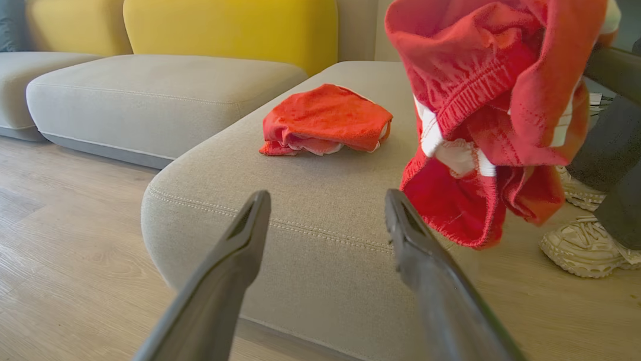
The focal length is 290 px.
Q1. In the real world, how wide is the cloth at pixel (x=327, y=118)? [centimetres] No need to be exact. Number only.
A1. 11

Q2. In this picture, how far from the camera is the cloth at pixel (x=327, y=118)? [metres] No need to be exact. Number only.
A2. 0.45

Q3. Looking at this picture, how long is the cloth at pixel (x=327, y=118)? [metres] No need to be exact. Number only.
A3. 0.20

